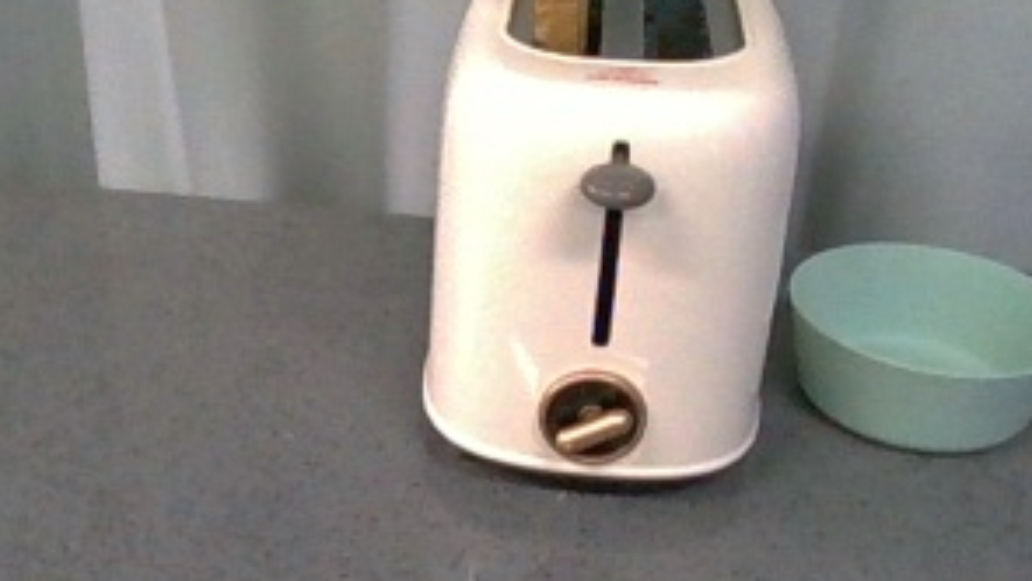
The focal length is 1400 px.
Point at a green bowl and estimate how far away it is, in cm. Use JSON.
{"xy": [893, 369], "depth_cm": 55.2}
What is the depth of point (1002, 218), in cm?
69.8
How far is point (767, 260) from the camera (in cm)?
49.9
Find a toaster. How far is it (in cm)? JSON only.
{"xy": [613, 183], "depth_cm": 44.8}
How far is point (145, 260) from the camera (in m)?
0.73
